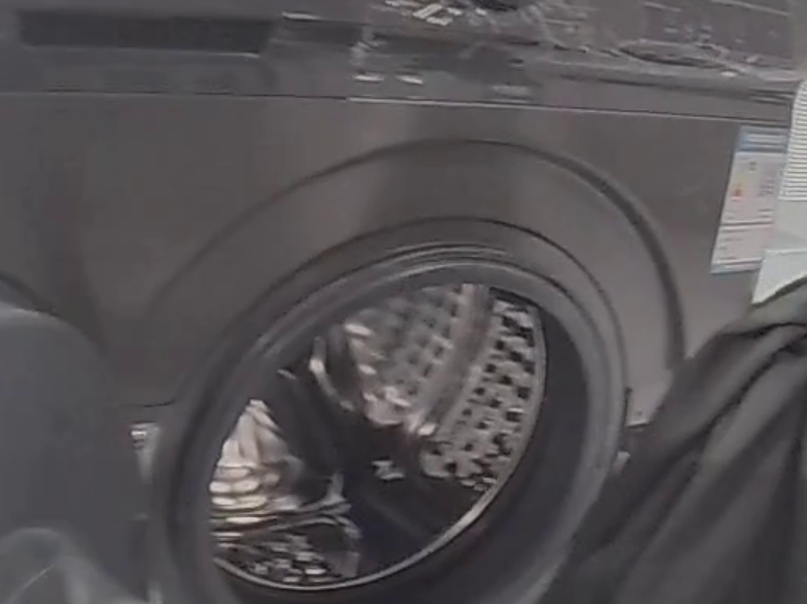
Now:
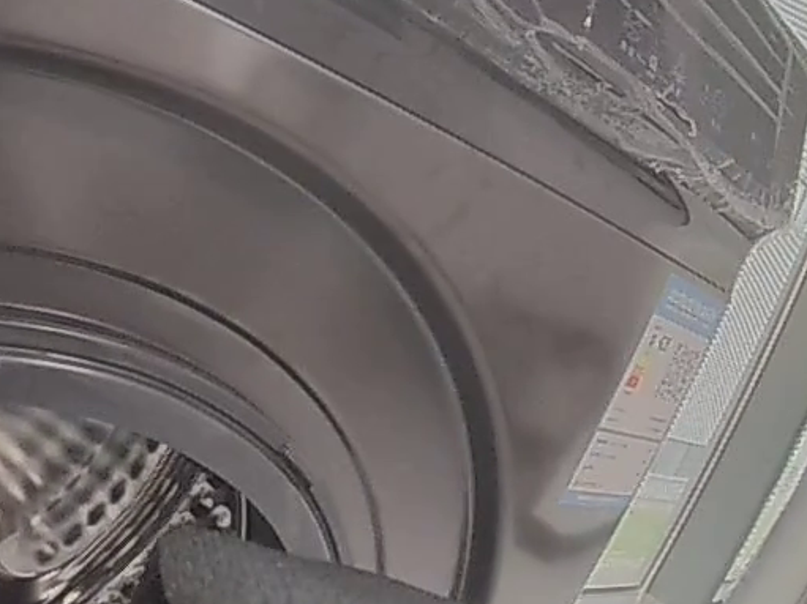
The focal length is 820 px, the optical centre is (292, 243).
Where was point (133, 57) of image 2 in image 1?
[448, 135]
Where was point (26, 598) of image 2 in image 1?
[401, 437]
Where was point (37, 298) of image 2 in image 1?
[431, 242]
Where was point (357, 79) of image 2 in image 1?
[540, 106]
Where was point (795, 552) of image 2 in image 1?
out of view
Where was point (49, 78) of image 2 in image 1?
[416, 154]
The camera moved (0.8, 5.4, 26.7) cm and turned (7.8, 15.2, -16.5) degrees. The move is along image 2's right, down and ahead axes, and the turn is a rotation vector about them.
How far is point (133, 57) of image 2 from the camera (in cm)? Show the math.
In image 1: (448, 135)
Lens distortion: small
Corrected for the turn = (448, 135) rotated by (-7.8, -15.2, 16.5) degrees = (239, 264)
Disparity in y = 264 - 57 = 207 px
Pixels from centre = 264 - 243 = 21 px
Depth = (focal length * move down - pixels from centre * move ahead) / disparity = (820 * 5.4 - 21 * 26.7) / 207 = (4428 - 560.7) / 207 = 3867.3 / 207 = 18.7 cm
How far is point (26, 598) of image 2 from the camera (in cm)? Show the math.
In image 1: (401, 437)
Lens distortion: too large to triangulate
Depth by eye ≈ 57.1 cm
